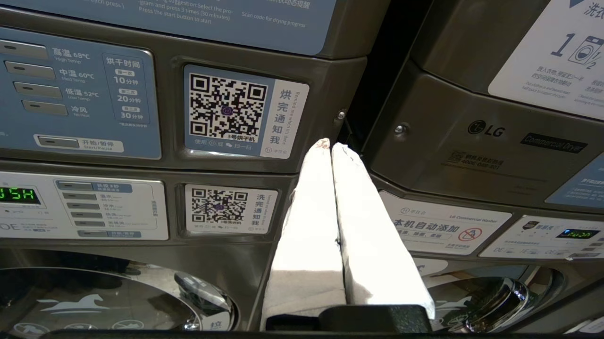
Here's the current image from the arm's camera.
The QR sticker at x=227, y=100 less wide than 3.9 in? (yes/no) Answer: yes
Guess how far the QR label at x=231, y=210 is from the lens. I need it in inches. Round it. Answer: 14 in
